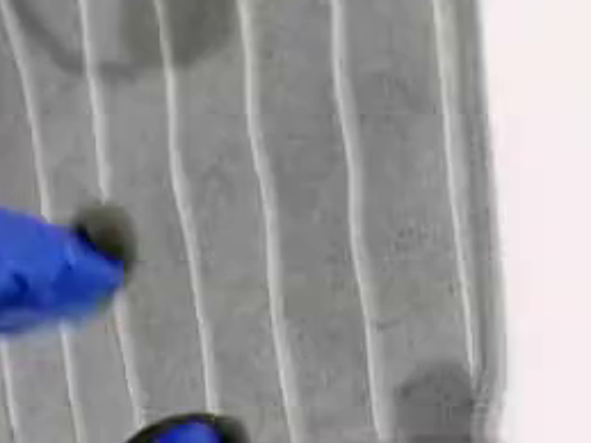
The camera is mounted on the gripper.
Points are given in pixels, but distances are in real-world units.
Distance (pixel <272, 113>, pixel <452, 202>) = 5 centimeters
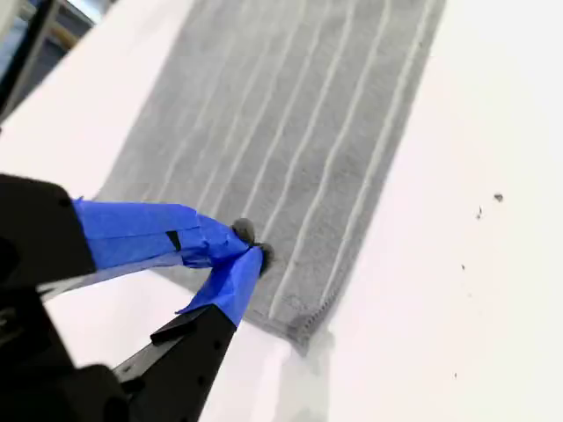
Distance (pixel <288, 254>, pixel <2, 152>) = 72 centimeters
